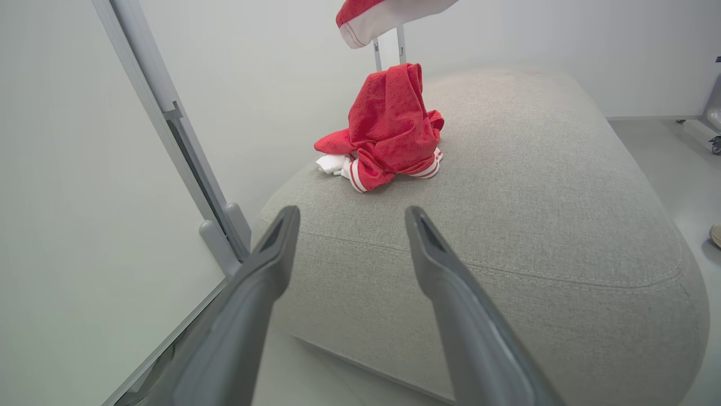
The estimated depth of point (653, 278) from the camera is 221 millimetres.
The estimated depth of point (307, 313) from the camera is 409 millimetres.
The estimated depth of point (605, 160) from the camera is 339 millimetres.
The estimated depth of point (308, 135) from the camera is 957 millimetres.
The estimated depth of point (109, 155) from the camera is 461 millimetres.
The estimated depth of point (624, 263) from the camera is 231 millimetres.
